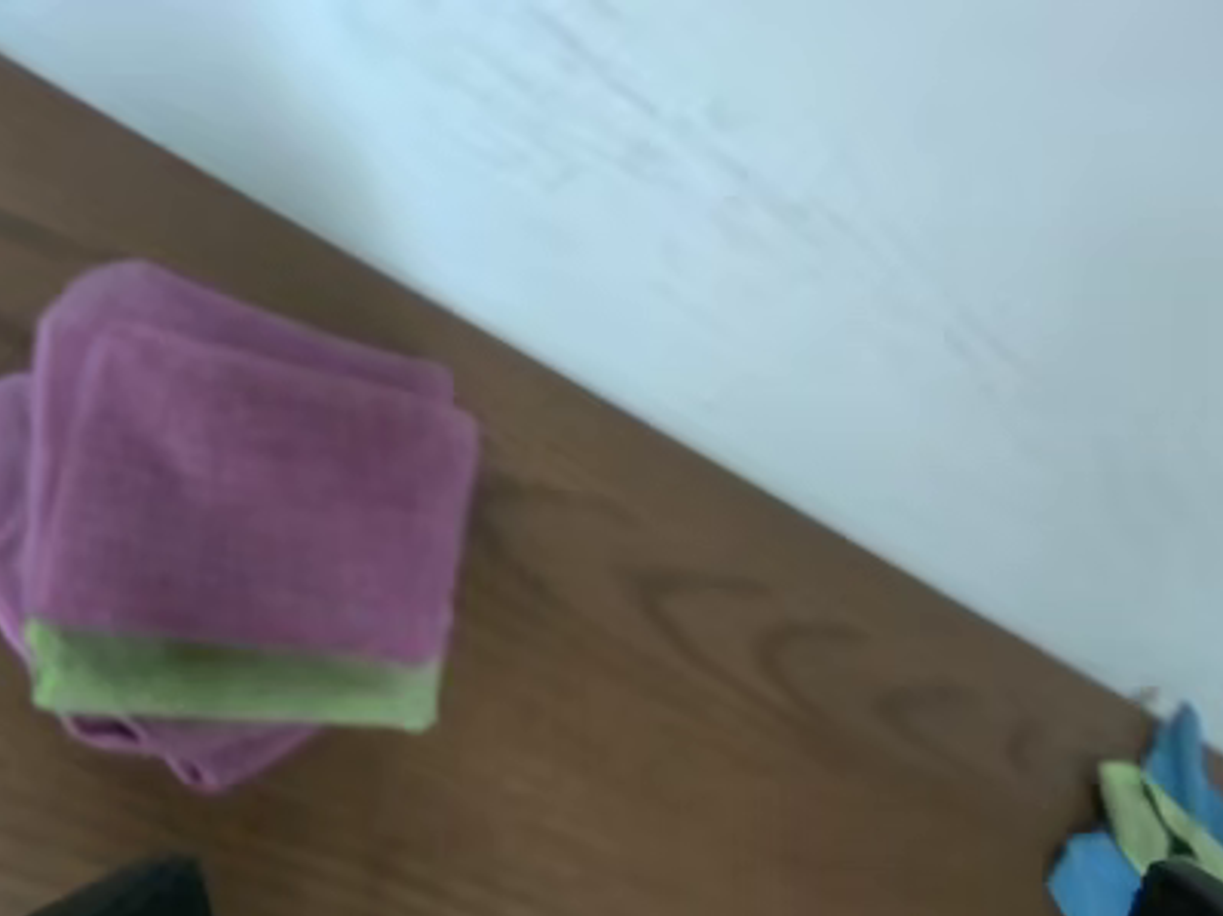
Relative to the camera, the purple microfibre cloth @ (252, 479) sits at a depth of 13.5 inches.
To fit around the purple microfibre cloth @ (252, 479), the fingers should spread 4.0 inches.
